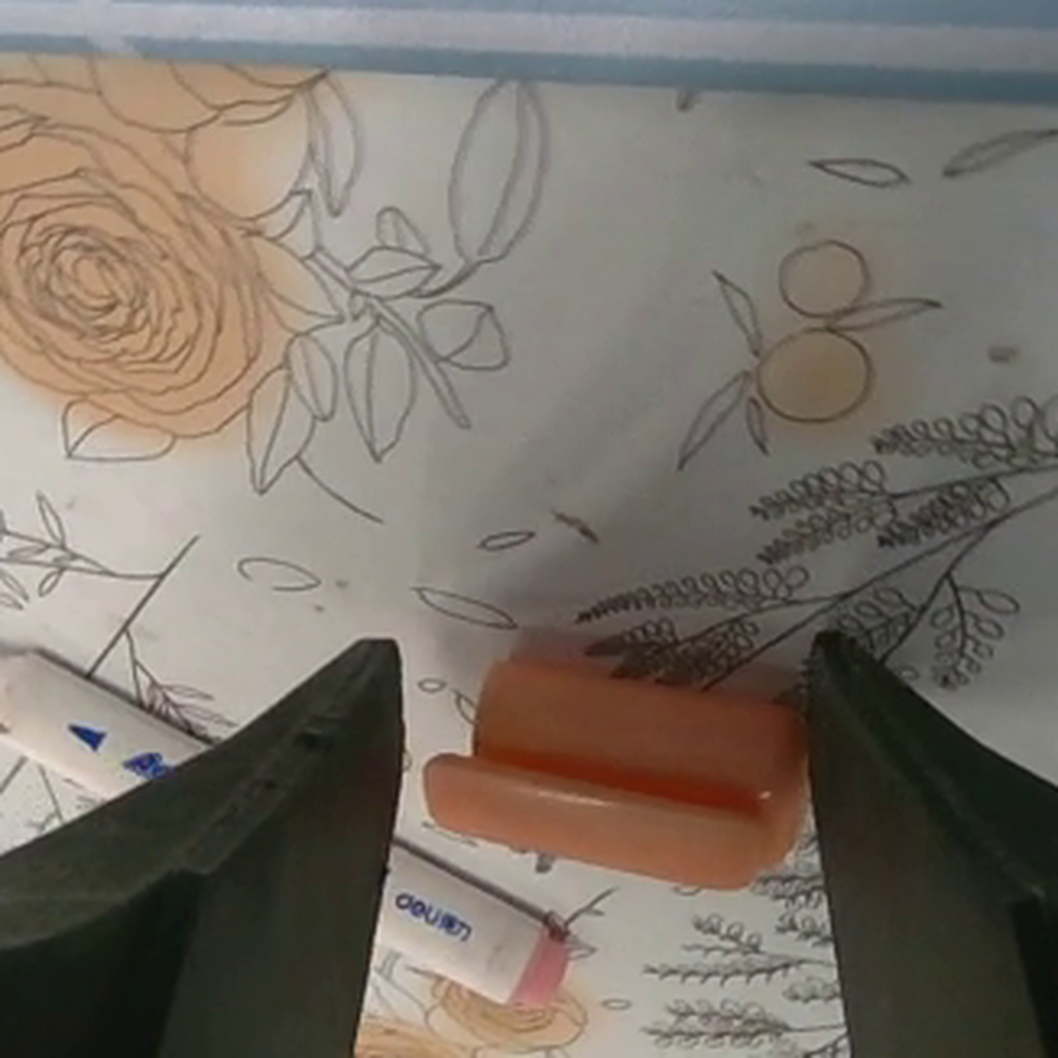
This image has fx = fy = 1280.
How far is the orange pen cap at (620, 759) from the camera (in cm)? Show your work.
Physical size ≈ 2.3 cm
Edges: (601, 864), (635, 683)
Size in pixels = √((635 − 601)² + (864 − 683)²) = 184 px
Depth = focal length × physical size ÷ size in pixels = 1280 × 2.3 ÷ 184 = 16.0 cm
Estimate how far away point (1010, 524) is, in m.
0.132
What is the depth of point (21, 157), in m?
0.129
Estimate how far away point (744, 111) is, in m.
0.111
